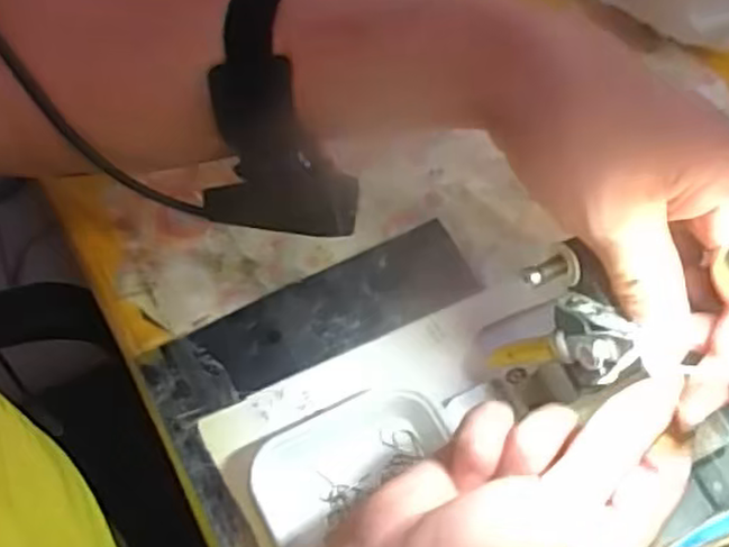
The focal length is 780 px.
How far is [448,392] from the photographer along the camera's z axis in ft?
1.41

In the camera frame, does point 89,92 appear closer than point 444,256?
Yes

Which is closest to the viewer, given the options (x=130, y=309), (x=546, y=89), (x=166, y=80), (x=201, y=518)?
(x=546, y=89)

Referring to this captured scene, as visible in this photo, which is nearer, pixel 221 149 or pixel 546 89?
pixel 546 89

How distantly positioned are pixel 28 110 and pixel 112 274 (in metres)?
0.12

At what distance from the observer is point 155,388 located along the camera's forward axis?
16.75 inches

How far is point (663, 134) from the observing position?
28.0 cm

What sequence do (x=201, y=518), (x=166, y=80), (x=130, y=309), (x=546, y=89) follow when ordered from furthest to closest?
(x=130, y=309) > (x=201, y=518) > (x=166, y=80) > (x=546, y=89)

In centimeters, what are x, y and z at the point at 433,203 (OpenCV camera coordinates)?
(4.2, -4.3, 49.2)

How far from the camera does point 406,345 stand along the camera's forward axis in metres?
0.44

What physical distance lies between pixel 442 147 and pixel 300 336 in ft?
0.53

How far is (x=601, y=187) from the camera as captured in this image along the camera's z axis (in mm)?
287

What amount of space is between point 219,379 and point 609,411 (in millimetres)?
212

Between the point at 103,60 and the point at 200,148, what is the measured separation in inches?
2.24

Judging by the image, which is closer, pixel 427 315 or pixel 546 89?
pixel 546 89

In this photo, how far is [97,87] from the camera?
351 mm

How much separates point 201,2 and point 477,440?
0.706 feet

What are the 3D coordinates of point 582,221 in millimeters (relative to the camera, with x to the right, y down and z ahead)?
(80, -19, 295)

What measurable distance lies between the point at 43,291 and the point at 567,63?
416mm

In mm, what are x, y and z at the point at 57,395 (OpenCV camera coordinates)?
(-248, 99, 608)

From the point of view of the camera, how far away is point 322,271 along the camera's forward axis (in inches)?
18.41

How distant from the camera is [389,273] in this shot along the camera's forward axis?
470mm

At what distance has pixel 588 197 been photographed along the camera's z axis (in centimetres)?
29.0
